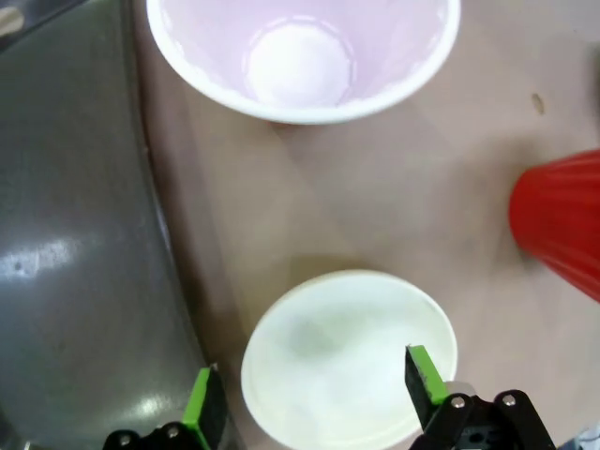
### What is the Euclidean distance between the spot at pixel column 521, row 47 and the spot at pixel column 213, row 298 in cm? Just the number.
29.5

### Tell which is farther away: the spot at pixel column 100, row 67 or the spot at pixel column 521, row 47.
spot at pixel column 521, row 47

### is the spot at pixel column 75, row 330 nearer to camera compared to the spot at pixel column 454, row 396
no

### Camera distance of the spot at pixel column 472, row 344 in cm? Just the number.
22.8

